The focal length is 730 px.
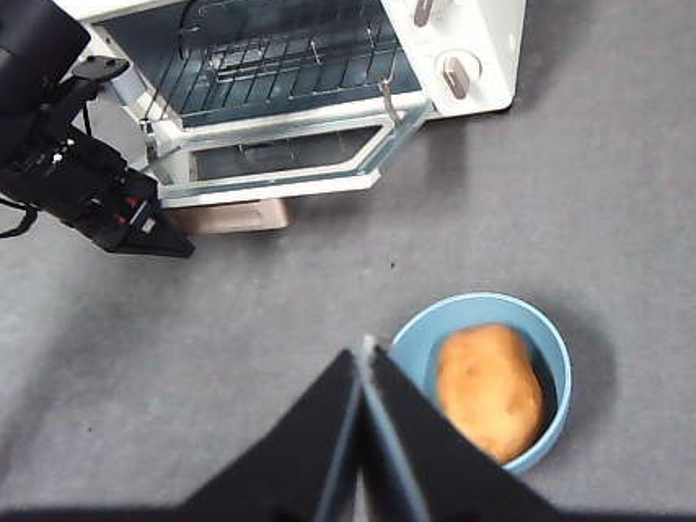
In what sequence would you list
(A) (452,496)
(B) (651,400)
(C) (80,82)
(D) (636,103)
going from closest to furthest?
(A) (452,496) < (B) (651,400) < (C) (80,82) < (D) (636,103)

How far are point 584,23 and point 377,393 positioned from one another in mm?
622

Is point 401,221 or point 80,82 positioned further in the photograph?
point 401,221

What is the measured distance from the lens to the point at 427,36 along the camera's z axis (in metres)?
0.545

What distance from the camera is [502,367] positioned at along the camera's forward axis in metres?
0.444

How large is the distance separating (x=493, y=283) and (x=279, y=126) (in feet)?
0.851

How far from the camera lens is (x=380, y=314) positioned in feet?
1.862

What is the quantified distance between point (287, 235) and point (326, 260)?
0.053 meters

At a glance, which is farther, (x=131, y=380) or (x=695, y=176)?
(x=131, y=380)

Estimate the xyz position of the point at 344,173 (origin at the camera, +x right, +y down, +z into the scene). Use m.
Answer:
(-0.002, -0.066, 0.550)

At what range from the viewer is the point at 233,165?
68.9 centimetres

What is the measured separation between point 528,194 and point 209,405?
30.0 centimetres

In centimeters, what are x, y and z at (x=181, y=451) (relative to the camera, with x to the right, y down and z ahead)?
(-12.6, 14.4, 57.3)

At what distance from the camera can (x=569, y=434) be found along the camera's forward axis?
0.462 m

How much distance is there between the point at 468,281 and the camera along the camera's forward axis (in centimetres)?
55.1

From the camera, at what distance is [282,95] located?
67.8 cm

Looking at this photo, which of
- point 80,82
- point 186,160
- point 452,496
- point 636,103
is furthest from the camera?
point 186,160

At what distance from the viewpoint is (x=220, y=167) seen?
697mm

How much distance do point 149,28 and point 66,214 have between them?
9.72 inches

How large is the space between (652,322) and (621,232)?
2.92 inches

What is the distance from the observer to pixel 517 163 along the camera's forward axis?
1.940ft

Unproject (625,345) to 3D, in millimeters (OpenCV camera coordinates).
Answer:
(180, 54, 477)

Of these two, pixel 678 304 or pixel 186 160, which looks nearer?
pixel 678 304
